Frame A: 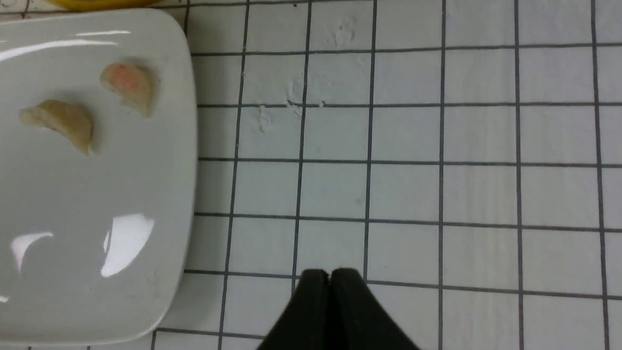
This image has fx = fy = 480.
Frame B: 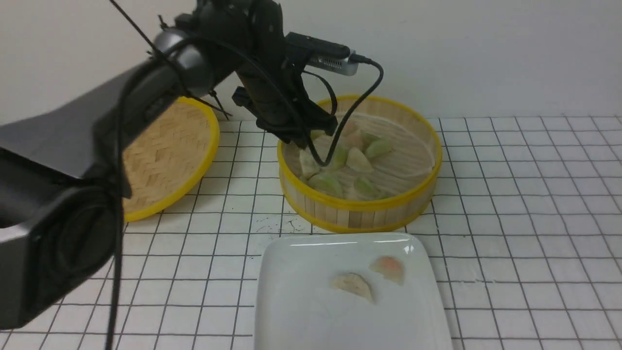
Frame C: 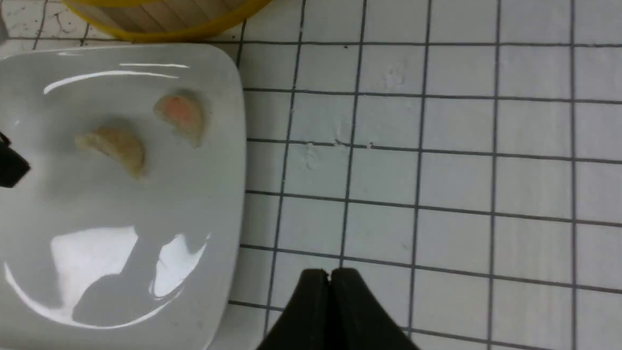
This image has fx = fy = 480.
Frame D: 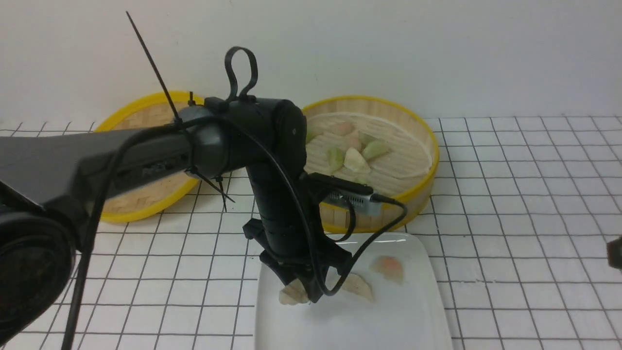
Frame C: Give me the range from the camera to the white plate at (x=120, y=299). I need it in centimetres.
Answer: 34.3cm
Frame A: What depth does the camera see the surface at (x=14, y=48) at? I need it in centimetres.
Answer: 37.4cm
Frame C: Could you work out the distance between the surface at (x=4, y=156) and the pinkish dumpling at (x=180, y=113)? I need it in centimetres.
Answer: 11.2cm
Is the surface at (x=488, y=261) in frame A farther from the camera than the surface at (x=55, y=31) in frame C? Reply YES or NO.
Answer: NO
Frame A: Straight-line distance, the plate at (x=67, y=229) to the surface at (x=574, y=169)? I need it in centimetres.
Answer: 34.1cm
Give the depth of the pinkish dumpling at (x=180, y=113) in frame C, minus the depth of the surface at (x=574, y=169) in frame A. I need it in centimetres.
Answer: 4.7cm
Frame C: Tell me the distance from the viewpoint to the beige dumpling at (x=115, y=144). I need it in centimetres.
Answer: 35.0cm
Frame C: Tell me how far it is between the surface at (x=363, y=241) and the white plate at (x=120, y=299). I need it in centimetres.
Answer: 17.7cm
